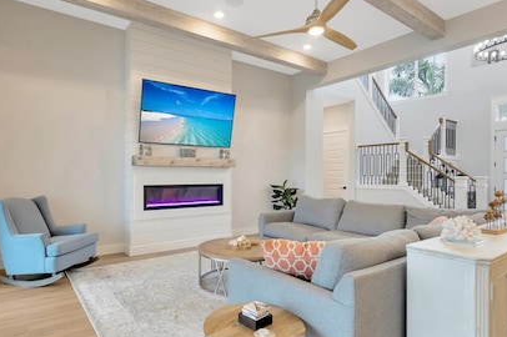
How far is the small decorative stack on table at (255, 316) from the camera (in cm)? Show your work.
Endpoints: (238, 316), (272, 316)
Real size ~ 17.2 cm
Apparent size = 272 - 238 = 34 px
Focal length ~ 330 px
Distance from the camera = focal length * real size / apparent size = 330 * 17.2 / 34 = 166.9 cm
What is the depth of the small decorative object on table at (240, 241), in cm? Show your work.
Endpoints: (228, 242), (252, 242)
Real size ~ 25.7 cm
Apparent size = 252 - 228 = 24 px
Distance from the camera = focal length * real size / apparent size = 330 * 25.7 / 24 = 353.4 cm
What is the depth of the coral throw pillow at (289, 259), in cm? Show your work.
Endpoints: (260, 243), (324, 246)
Real size ~ 38.2 cm
Apparent size = sqrt((324 - 260)**2 + (246 - 243)**2) = 64 px
Distance from the camera = focal length * real size / apparent size = 330 * 38.2 / 64 = 197.0 cm
